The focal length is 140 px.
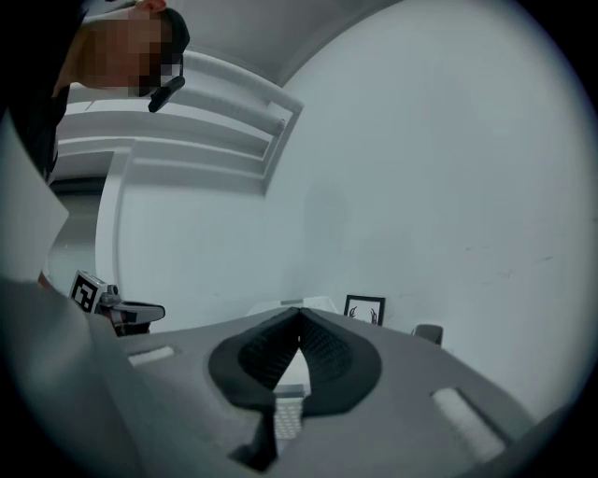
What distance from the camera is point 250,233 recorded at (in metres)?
0.95

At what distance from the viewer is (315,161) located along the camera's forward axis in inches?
26.71

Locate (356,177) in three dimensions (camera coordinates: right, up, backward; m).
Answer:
(0.231, 0.244, -0.520)

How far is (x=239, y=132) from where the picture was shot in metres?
0.86

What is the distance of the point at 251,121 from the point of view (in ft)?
2.52

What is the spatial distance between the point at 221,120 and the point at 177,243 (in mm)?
879

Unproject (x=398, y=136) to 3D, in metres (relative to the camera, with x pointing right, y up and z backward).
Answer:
(0.355, 0.364, -0.376)

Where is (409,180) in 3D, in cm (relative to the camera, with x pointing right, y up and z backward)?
(36.2, 18.9, -37.3)

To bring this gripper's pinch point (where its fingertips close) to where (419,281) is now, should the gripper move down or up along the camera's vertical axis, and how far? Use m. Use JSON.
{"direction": "down", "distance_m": 0.084}

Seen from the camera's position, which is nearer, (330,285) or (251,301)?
(330,285)

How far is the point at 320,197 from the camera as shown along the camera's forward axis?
25.97 inches

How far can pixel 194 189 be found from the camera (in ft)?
2.44

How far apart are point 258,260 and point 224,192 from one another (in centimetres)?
52.2

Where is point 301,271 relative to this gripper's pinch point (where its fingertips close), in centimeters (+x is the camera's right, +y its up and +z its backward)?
(1.9, -13.0, -65.7)

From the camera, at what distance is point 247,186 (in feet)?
3.25

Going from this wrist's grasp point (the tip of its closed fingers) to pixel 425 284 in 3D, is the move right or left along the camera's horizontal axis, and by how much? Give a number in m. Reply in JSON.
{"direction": "right", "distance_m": 0.399}

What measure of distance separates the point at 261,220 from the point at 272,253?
260mm

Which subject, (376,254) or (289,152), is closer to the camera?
(376,254)

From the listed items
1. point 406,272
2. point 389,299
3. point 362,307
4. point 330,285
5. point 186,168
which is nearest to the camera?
point 406,272

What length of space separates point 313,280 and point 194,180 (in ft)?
3.12

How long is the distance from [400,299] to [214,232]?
0.99m

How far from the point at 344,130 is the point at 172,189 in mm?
999

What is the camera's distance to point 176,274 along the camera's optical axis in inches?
24.25

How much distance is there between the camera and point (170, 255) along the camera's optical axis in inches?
24.09

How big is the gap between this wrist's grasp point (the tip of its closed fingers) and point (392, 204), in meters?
0.48

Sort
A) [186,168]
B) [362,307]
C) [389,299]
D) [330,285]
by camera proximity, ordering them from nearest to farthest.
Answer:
[389,299] → [362,307] → [330,285] → [186,168]

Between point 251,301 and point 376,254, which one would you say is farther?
point 251,301
